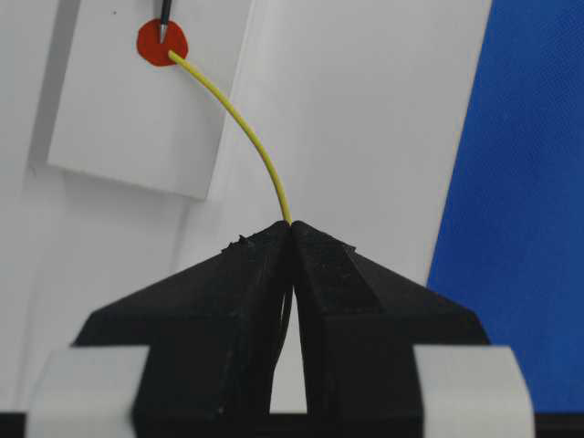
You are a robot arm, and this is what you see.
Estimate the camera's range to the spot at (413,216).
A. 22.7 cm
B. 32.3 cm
A
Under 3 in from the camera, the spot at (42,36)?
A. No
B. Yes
A
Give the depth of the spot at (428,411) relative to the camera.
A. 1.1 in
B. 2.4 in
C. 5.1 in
B
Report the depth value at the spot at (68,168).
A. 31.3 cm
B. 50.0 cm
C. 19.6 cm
C
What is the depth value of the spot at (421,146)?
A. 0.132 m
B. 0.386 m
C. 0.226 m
C
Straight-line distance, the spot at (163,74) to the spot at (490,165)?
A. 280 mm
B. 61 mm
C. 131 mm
C
